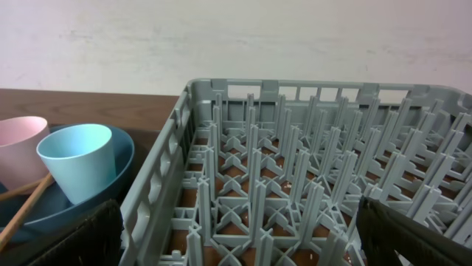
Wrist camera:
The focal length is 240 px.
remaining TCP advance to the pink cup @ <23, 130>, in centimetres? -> About 20.8 centimetres.
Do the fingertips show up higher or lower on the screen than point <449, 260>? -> Higher.
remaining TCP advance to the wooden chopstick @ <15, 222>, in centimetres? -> About 8.9 centimetres.
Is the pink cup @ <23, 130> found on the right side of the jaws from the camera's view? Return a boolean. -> False
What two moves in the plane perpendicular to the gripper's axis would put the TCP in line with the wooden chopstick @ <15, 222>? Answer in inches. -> Left: 7.8 inches, then down: 3.7 inches.
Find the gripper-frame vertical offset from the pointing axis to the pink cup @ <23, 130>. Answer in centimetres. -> Down: 5.5 centimetres.
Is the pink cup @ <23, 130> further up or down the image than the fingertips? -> Up.
